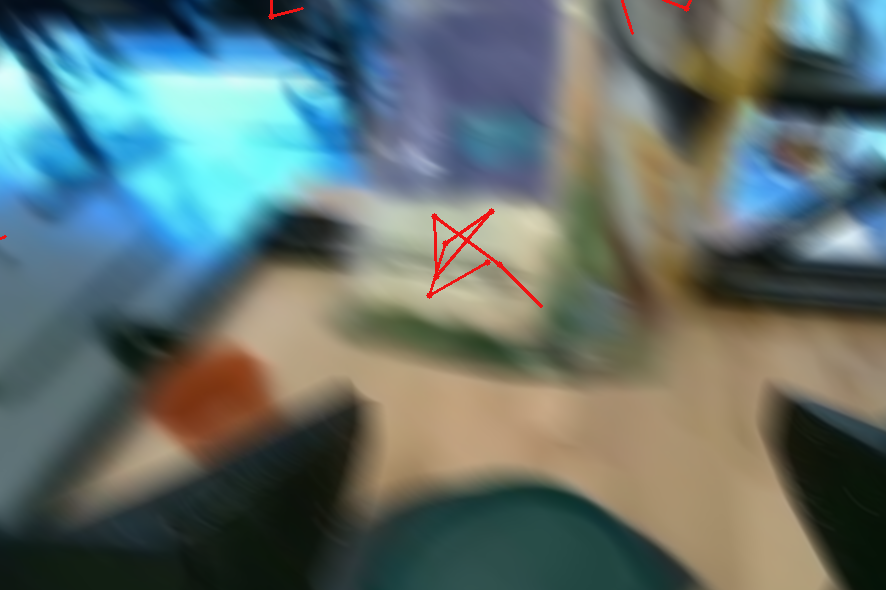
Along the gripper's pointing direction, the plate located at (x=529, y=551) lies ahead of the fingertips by 207 mm.
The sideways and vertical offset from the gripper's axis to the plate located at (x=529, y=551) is 2 mm left and 227 mm down.
